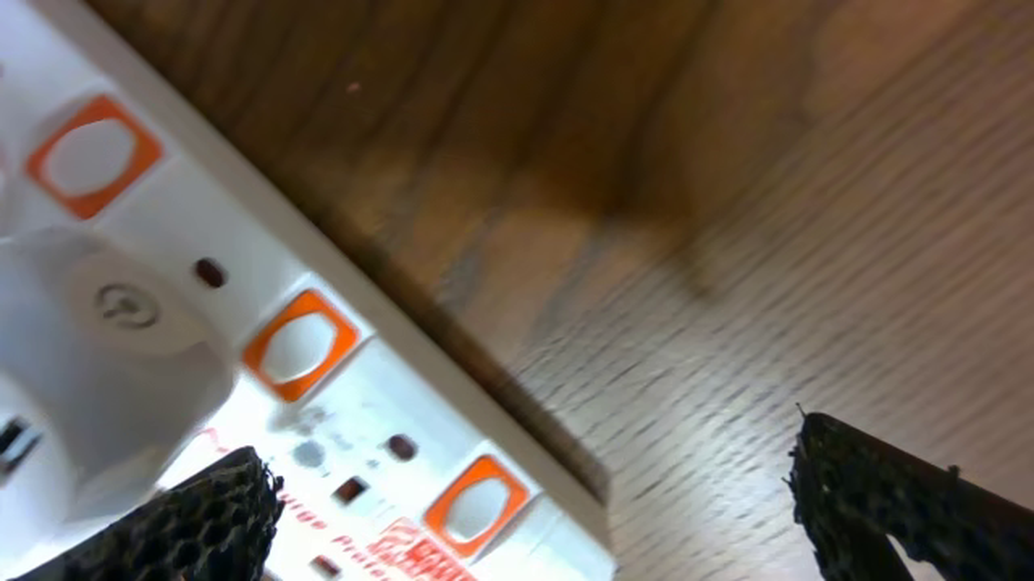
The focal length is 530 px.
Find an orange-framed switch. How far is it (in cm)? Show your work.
Location: (307, 339)
Edge pixels: (264, 381), (336, 309)
Apparent size = sqrt((336 - 264)^2 + (381 - 309)^2) = 102 px
Actual size: about 2.1 cm
Distance from the camera = focal length * actual size / apparent size = 530 * 2.1 / 102 = 10.9 cm
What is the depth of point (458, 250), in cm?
12.3
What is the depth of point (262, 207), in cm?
11.0
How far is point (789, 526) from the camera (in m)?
0.087
